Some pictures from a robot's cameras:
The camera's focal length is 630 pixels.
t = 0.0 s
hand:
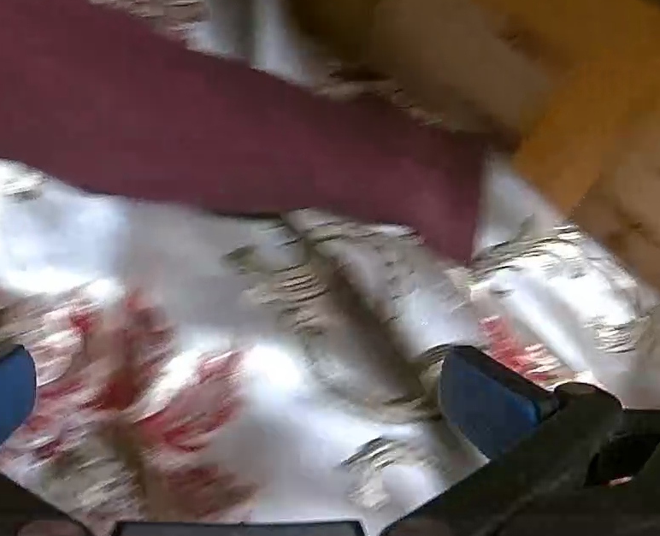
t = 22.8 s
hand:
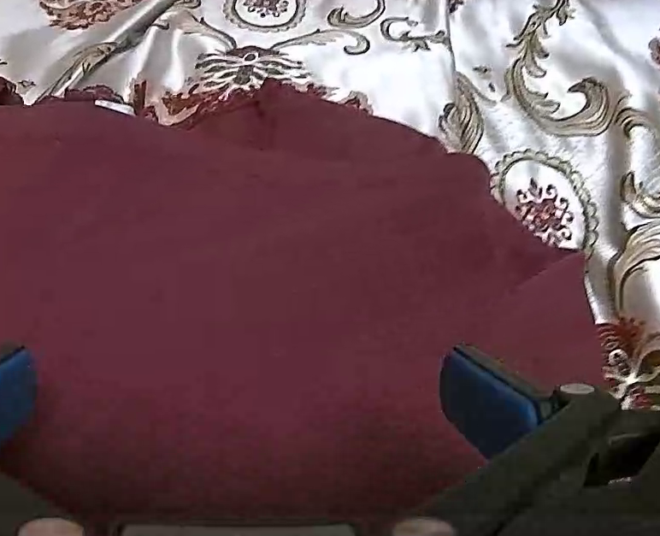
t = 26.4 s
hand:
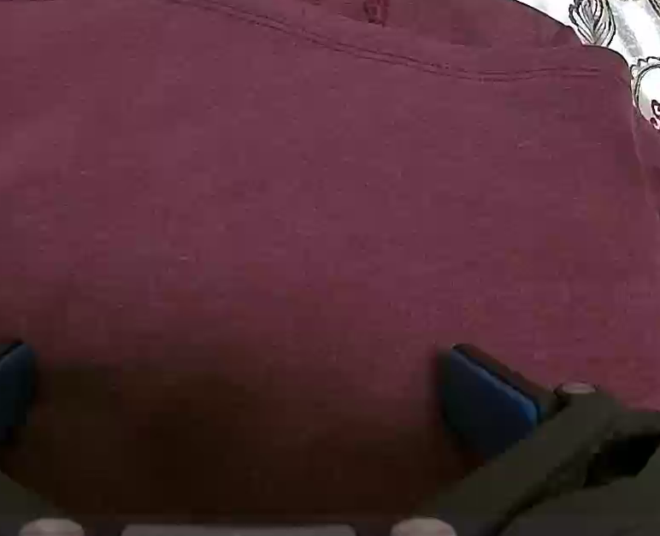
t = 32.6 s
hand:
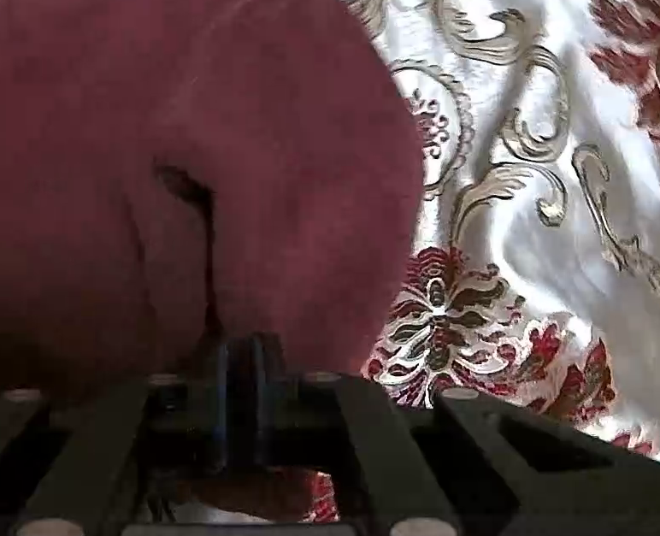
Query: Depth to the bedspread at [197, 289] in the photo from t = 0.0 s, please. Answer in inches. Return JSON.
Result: {"result_in": 10.0}
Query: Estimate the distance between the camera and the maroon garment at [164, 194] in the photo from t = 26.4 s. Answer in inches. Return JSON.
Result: {"result_in": 6.4}
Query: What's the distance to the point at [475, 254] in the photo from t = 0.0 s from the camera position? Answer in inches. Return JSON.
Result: {"result_in": 11.9}
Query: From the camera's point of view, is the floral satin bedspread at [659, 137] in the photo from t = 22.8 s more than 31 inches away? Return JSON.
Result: {"result": false}
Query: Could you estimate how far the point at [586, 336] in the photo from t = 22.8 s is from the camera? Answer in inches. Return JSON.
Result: {"result_in": 10.3}
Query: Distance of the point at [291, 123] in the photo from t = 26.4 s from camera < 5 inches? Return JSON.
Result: {"result": false}
